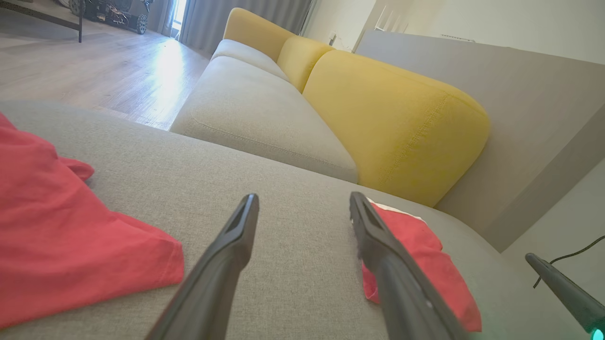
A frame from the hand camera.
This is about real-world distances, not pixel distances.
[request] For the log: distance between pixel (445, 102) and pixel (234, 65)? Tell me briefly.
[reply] approx 1.002 m
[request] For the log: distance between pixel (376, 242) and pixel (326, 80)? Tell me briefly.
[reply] approx 1.362 m
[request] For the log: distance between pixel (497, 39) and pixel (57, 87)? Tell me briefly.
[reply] approx 2.087 m
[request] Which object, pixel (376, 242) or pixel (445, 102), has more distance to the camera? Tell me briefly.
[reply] Pixel (445, 102), I'd say.
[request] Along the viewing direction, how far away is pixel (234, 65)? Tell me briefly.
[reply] Looks like 1.187 m.
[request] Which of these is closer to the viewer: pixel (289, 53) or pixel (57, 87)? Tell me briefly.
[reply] It's pixel (57, 87).
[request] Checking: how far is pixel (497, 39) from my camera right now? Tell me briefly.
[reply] About 1.067 m from the camera.
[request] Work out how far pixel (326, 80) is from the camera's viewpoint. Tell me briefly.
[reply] That's 1.301 m.
